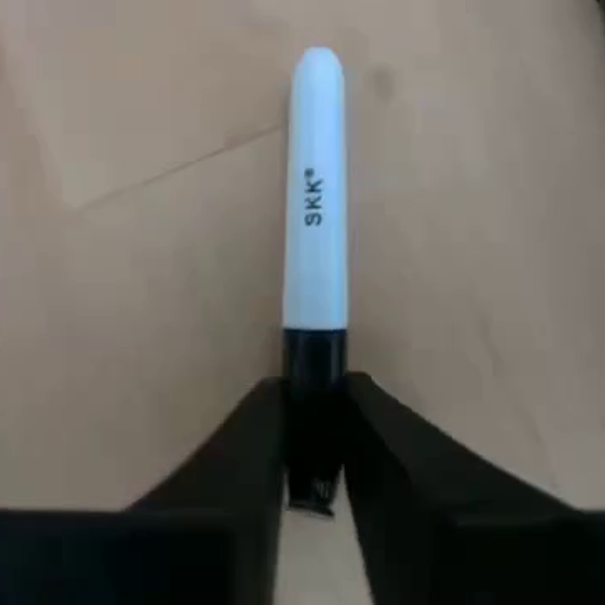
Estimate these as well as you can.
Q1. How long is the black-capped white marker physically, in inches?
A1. approx. 2.8 in

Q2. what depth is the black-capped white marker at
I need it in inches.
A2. approx. 3.3 in

